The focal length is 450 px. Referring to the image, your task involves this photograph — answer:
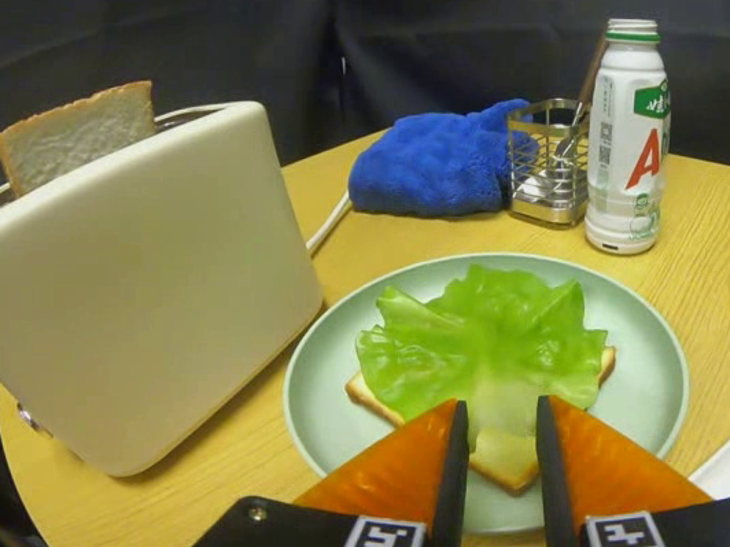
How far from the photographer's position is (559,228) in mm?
365

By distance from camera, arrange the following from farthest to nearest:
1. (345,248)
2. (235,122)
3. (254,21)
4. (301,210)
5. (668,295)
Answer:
1. (254,21)
2. (301,210)
3. (345,248)
4. (668,295)
5. (235,122)

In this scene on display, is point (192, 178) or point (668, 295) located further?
point (668, 295)

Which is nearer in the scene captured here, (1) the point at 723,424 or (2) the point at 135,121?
(1) the point at 723,424

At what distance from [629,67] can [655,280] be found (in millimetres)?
176

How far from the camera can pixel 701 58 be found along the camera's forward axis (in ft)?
1.34

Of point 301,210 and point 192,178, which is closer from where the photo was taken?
point 192,178

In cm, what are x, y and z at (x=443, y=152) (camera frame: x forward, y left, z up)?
(41.3, -7.3, 13.3)

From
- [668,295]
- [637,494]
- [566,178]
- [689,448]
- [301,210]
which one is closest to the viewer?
[637,494]

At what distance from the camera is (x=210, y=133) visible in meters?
0.21

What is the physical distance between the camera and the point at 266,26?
2.767 feet

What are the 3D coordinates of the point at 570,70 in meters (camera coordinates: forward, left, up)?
(0.578, -0.302, 0.365)

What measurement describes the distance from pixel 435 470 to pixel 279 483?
14.1 centimetres

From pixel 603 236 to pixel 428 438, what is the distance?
266 millimetres

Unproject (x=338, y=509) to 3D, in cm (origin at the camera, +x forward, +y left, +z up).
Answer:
(9.0, 1.1, -6.1)

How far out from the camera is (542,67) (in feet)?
2.00

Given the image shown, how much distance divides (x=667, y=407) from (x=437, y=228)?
28.2 centimetres

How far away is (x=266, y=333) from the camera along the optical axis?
0.27 m

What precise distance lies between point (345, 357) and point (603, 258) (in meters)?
0.21

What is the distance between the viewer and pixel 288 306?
28.5 cm

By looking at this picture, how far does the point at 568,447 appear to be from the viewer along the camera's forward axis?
0.343ft

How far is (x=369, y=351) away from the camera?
219 mm

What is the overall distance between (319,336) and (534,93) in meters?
0.62
